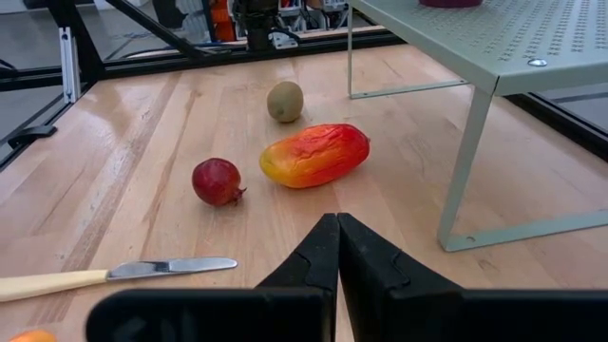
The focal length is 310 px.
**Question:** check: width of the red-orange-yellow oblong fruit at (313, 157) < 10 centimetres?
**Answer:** Yes

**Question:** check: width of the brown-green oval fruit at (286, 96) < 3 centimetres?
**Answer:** No

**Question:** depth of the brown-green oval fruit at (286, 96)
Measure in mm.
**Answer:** 433 millimetres

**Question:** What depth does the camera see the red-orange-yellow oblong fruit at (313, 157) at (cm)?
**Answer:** 31.4 centimetres

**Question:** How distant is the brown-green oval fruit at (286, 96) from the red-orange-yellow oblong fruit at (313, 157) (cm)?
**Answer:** 15.4 centimetres

